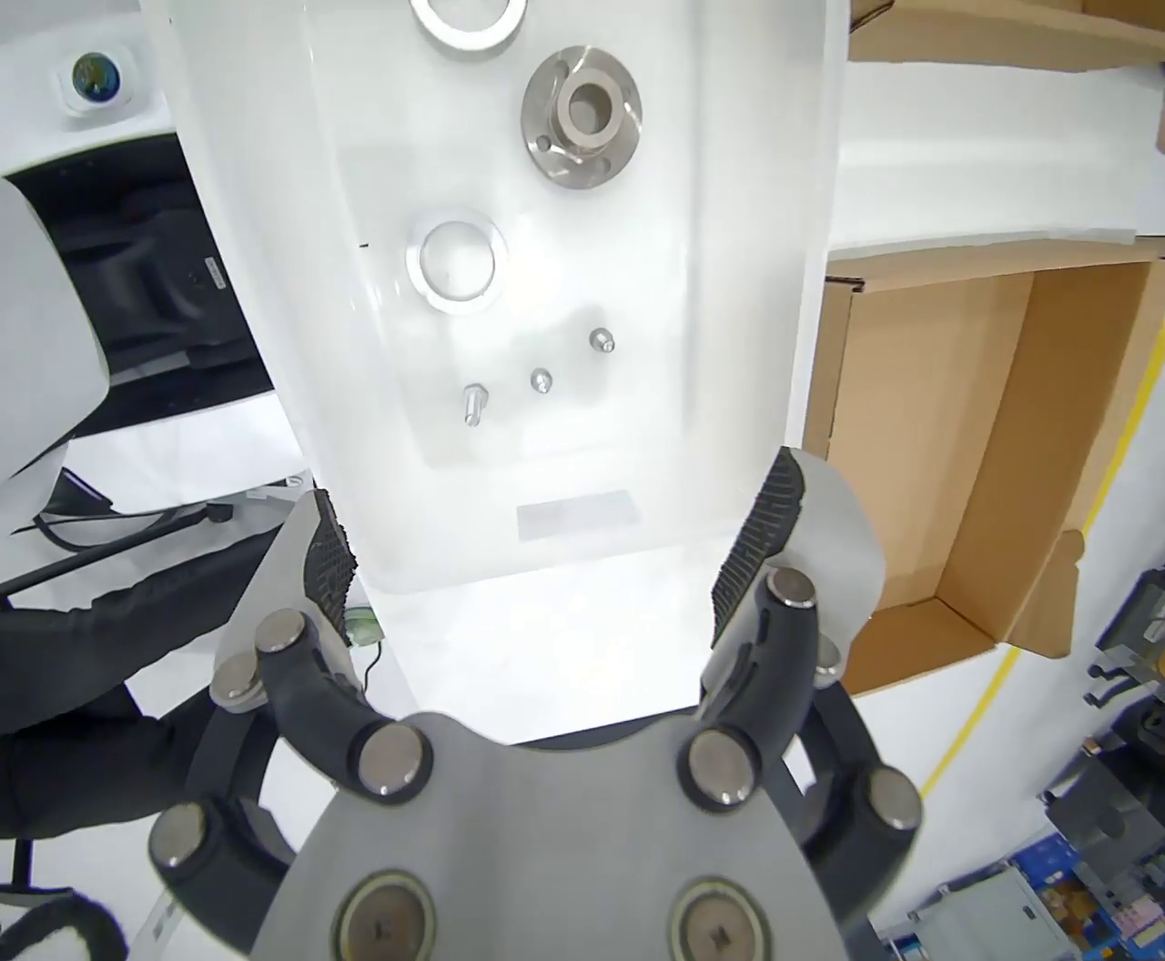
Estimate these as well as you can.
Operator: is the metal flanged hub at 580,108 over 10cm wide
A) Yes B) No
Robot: B
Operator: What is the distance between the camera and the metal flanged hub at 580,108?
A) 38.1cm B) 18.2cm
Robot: B
